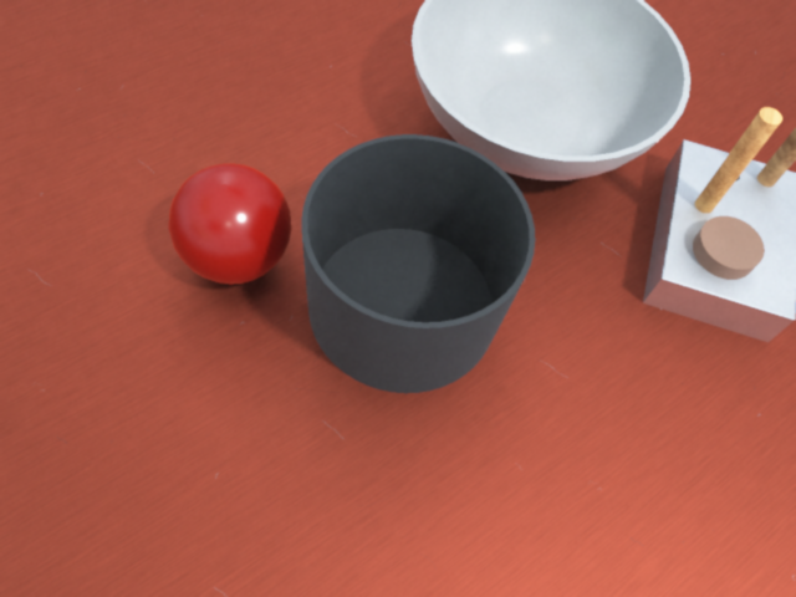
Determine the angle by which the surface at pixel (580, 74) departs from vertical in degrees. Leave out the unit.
53
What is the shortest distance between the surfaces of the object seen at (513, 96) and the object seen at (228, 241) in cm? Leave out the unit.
8.6
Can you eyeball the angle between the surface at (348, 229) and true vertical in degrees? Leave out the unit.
2
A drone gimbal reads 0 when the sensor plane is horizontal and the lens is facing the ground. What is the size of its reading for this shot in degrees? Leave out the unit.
30
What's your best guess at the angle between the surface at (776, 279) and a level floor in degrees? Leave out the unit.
0
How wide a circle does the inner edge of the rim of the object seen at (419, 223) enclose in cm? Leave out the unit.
8.8
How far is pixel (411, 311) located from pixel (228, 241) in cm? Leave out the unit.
9.1
